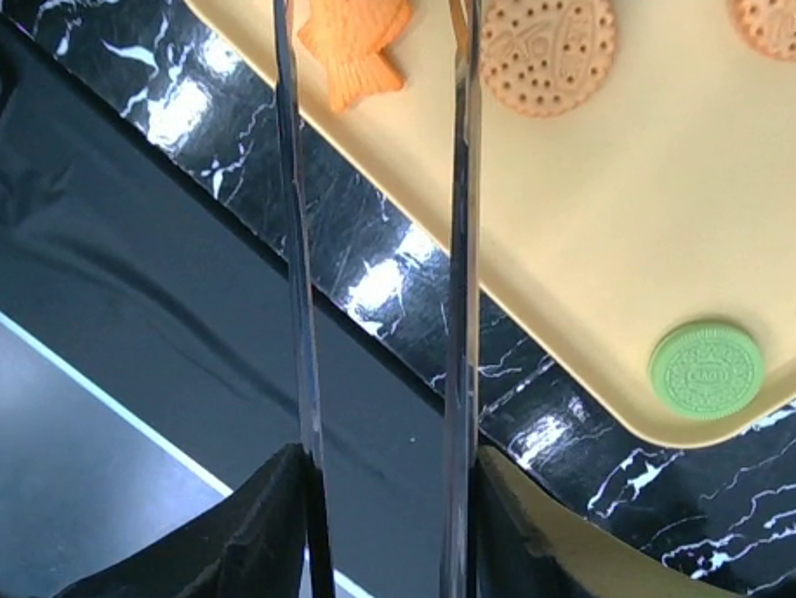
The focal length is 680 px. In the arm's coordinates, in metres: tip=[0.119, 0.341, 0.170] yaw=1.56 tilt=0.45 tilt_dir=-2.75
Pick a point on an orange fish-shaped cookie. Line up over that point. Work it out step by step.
Orange fish-shaped cookie: at (355, 19)
Spot straight below the gripper: (457, 263)
Offset right in the image ≈ -0.037 m
Offset up in the image ≈ 0.089 m
Image right, in the arm's axes = (cos(yaw), sin(yaw)) = (cos(1.56), sin(1.56)) = (0.011, 1.000)
Image up, in the arm's axes = (-sin(yaw), cos(yaw)) = (-1.000, 0.011)
Move = offset right · image right + offset up · image up = -0.037 · (0.011, 1.000) + 0.089 · (-1.000, 0.011) = (-0.089, -0.036) m
Goal = tip + move = (0.119, 0.341) + (-0.089, -0.036) = (0.030, 0.305) m
Distance to move = √((-0.089)² + (-0.036)²) = 0.096 m
Already lined up (within 0.02 m)? 0.096 ≥ 0.02, so no
